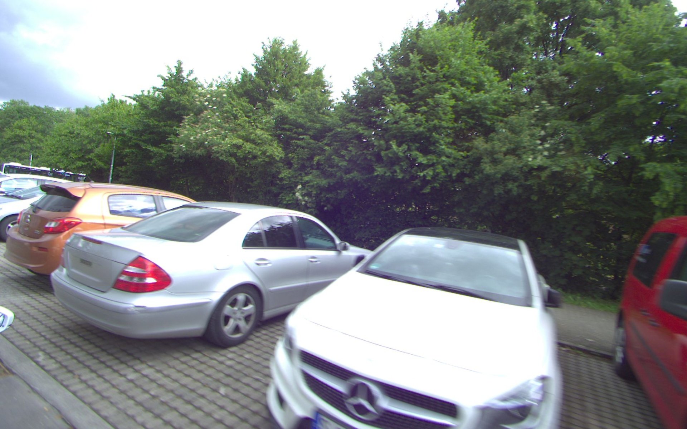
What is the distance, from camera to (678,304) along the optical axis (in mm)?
2360

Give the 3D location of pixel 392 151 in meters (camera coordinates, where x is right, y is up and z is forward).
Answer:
(1.32, 1.94, 9.78)

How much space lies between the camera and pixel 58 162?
20.0m

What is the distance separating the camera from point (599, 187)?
8.06 metres

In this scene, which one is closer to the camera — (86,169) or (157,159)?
(157,159)

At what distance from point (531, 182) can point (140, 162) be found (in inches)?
725

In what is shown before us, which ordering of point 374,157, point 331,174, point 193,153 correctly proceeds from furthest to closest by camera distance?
point 193,153 > point 331,174 > point 374,157

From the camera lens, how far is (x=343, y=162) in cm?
1118

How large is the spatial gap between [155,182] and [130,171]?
1.68 metres

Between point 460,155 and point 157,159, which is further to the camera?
point 157,159

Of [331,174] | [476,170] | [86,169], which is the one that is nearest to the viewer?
[476,170]

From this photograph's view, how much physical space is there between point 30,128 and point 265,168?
318ft

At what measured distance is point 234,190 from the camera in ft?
52.5

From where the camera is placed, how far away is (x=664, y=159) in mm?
7915

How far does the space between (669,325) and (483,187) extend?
7.56 meters

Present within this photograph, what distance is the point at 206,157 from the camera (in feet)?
51.1

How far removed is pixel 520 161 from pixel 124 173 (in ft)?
64.5

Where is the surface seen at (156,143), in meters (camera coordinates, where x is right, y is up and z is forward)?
(-8.98, 3.69, 16.86)

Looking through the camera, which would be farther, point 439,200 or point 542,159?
point 439,200

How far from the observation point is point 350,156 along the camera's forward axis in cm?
1110

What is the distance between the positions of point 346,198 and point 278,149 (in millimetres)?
2980

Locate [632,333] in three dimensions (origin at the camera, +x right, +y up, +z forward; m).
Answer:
(3.03, -1.10, 3.72)

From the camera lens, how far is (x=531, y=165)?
9.07 meters
